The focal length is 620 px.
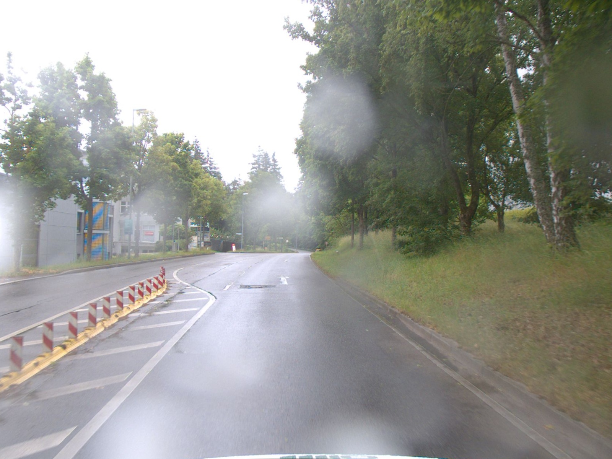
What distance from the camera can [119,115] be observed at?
3215cm

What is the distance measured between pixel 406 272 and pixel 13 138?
14.7m

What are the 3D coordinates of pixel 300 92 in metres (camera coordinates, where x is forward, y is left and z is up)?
(21.08, 0.21, 4.47)

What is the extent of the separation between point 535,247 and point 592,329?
25.7ft

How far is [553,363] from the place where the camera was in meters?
6.47

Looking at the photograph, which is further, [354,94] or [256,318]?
[354,94]

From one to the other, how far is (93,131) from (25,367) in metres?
25.1

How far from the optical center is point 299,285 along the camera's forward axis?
20096 mm

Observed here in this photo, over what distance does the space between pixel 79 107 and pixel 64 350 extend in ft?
75.9

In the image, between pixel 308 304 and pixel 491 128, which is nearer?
pixel 308 304

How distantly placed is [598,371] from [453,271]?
9.99 metres

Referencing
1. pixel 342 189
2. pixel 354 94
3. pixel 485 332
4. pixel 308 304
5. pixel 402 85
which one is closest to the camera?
pixel 485 332

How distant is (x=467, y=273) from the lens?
15.2m

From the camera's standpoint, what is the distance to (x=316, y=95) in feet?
70.3

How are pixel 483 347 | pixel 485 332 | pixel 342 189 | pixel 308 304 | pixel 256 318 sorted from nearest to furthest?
1. pixel 483 347
2. pixel 485 332
3. pixel 256 318
4. pixel 308 304
5. pixel 342 189

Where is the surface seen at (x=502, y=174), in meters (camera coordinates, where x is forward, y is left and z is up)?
(26.01, -8.22, 2.18)

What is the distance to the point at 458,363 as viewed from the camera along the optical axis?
755 cm

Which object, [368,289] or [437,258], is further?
[437,258]

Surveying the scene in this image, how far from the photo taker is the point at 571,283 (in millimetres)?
10555

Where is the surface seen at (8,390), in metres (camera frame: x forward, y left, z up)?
(5.99, 2.90, -1.50)

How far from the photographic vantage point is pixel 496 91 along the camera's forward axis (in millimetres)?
21169

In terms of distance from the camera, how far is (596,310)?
8.61 meters

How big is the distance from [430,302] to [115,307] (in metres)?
5.29
